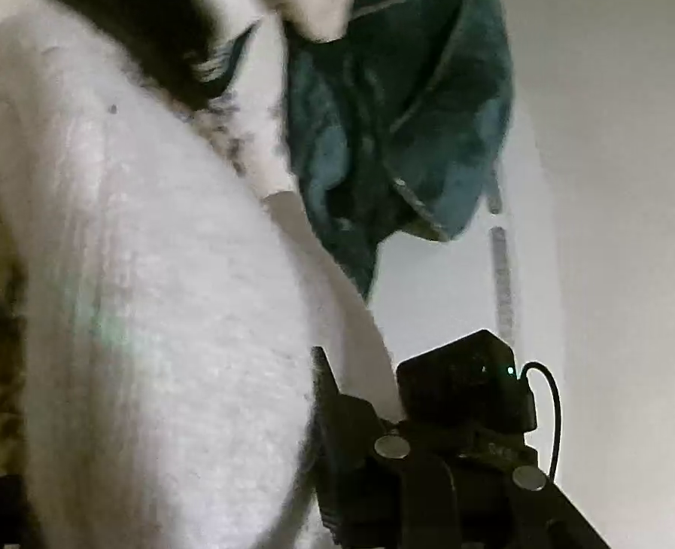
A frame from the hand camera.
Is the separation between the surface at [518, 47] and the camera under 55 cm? no
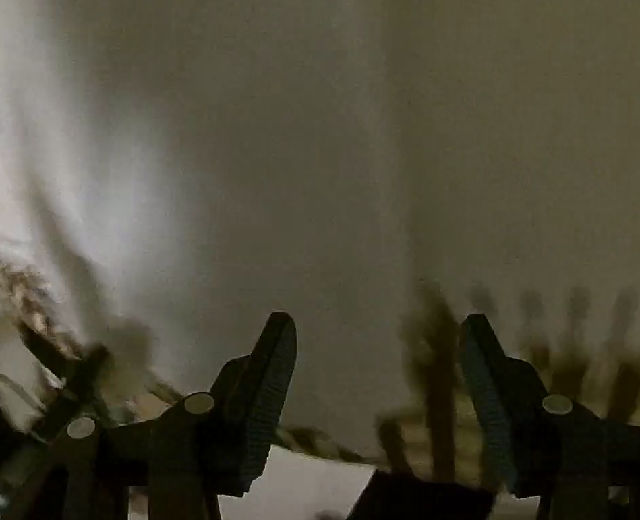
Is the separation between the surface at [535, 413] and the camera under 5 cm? no
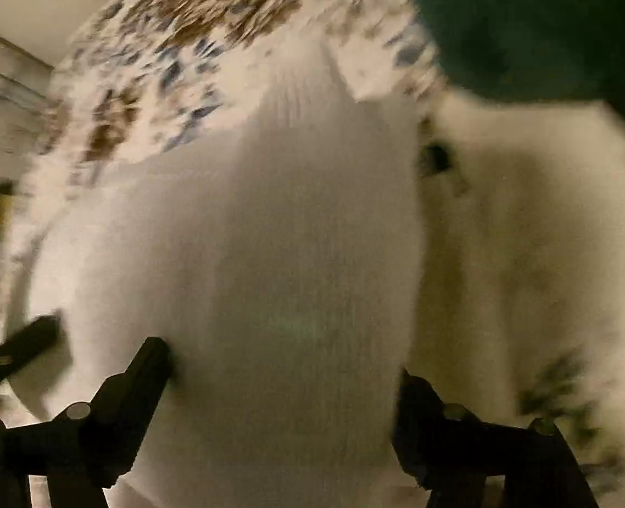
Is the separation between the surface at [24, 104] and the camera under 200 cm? yes
